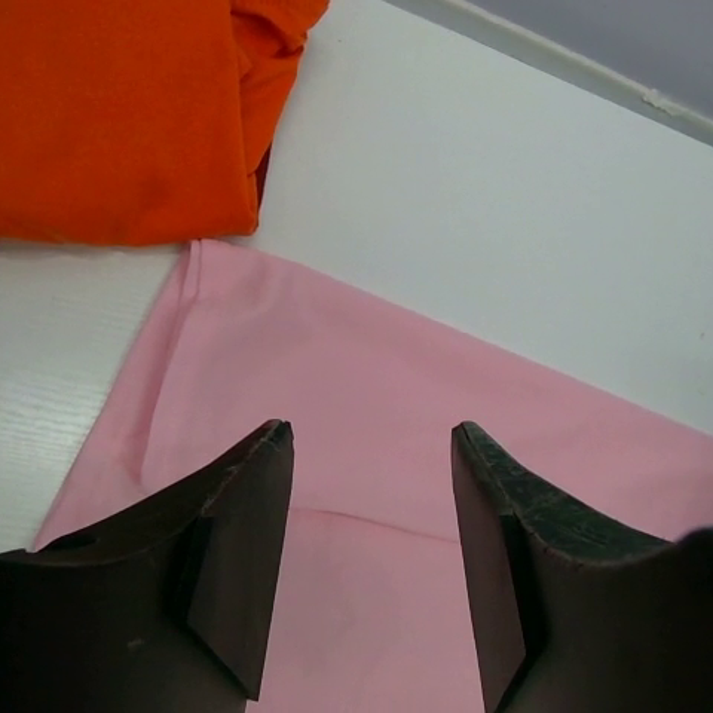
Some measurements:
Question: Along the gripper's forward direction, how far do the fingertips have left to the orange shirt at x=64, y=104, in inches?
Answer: Estimated 7.8 in.

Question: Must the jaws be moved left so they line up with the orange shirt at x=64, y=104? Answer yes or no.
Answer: Yes.

